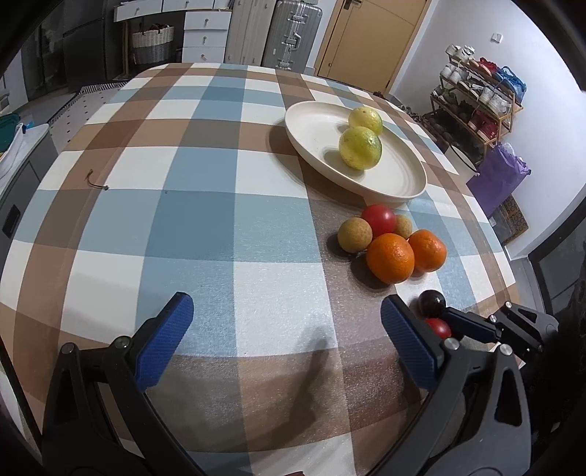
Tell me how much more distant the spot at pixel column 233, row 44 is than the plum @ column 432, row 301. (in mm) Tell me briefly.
Around 1093 millimeters deeper.
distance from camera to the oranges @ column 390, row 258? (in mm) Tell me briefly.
Close to 150 millimeters.
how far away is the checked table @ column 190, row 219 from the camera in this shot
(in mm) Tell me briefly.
Close to 162 millimeters.
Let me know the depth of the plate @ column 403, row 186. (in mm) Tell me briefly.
Estimated at 258 millimeters.
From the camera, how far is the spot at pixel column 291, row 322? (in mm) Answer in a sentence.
The spot at pixel column 291, row 322 sits about 138 millimeters away.
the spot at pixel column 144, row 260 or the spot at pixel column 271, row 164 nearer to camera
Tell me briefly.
The spot at pixel column 144, row 260, I think.
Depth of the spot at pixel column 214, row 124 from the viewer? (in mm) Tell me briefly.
244 millimeters from the camera.
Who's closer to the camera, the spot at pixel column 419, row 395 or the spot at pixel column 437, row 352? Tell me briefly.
Closer: the spot at pixel column 437, row 352
